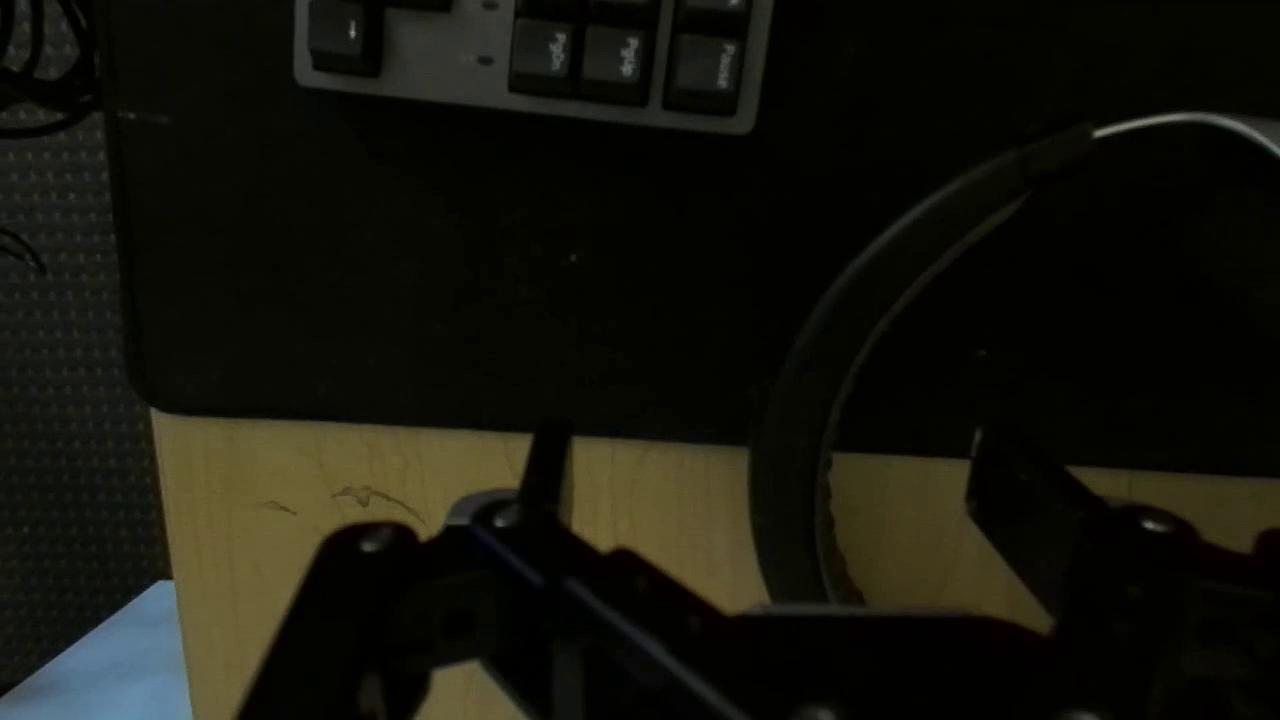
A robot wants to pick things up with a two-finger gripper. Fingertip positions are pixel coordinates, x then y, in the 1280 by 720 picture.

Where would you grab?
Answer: [[754, 291], [878, 350]]

